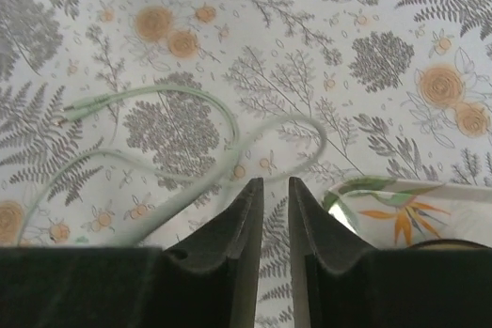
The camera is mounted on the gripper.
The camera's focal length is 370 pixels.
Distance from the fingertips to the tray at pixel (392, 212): 198 millimeters.
